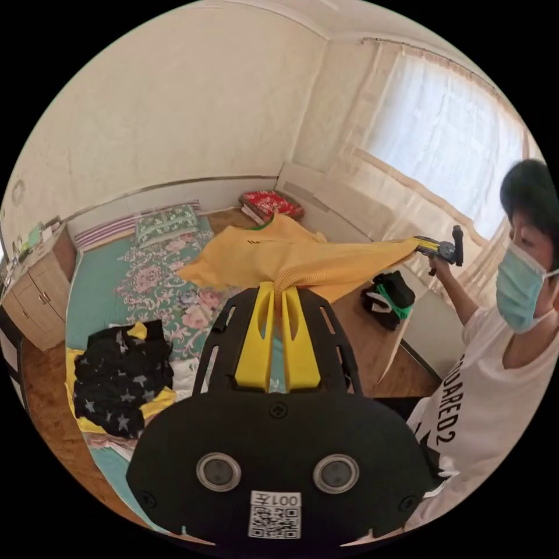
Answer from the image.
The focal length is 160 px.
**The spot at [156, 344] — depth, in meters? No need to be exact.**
About 0.55 meters from the camera.

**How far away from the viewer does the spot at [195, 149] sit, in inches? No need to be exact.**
Close to 40 inches.

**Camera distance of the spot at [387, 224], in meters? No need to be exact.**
Depth: 1.15 meters.

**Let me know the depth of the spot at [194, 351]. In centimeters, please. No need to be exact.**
That's 62 centimeters.

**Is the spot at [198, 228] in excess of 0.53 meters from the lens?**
yes

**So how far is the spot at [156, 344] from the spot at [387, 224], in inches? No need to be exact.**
About 68 inches, straight-line.

